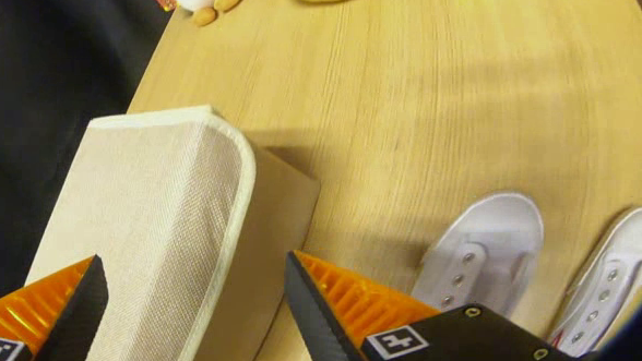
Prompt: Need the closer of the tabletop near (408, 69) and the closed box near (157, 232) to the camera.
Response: the closed box

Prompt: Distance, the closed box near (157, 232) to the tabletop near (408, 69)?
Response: 30.5 centimetres

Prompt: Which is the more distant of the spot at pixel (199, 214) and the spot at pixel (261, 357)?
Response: the spot at pixel (261, 357)

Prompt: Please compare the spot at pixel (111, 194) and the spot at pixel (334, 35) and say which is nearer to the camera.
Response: the spot at pixel (111, 194)

